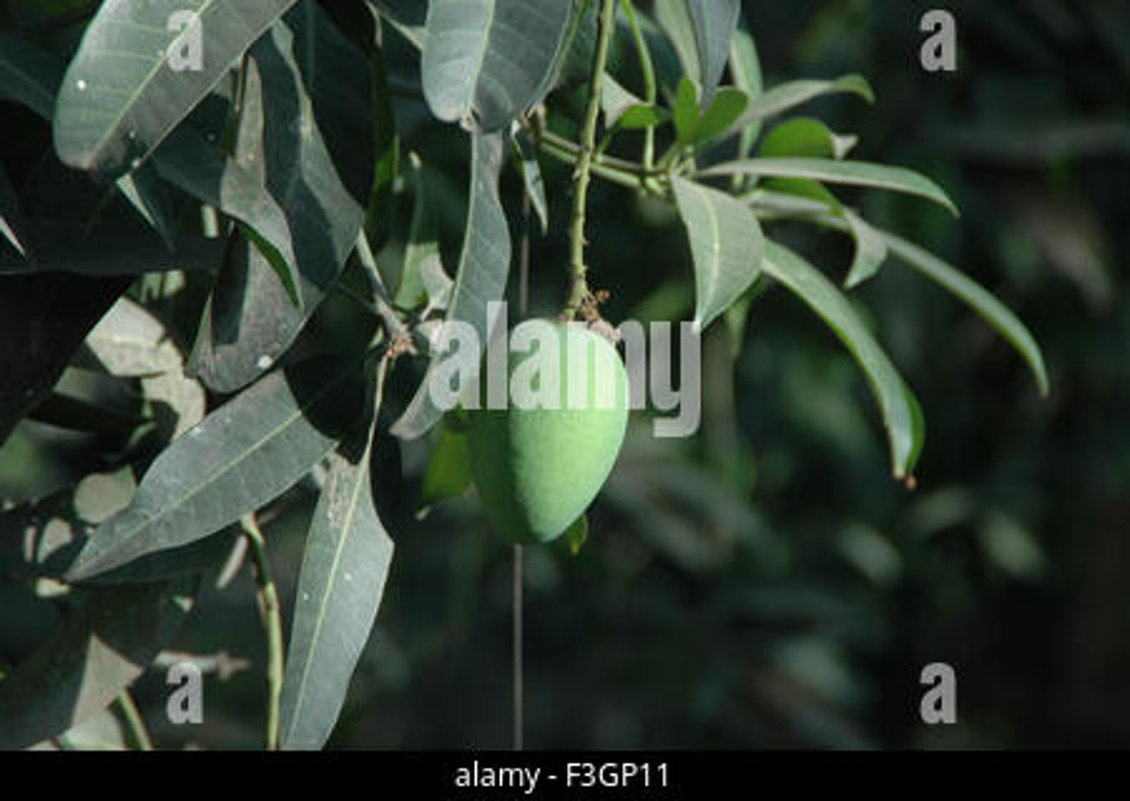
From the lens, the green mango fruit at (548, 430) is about 95.5cm away.
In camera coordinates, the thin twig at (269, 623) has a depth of 107.5cm.
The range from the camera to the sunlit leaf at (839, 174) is 109.6cm.
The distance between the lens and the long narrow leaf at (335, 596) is 93.8cm.
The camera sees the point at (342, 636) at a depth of 93.7cm.
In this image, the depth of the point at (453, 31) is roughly 88.4cm.
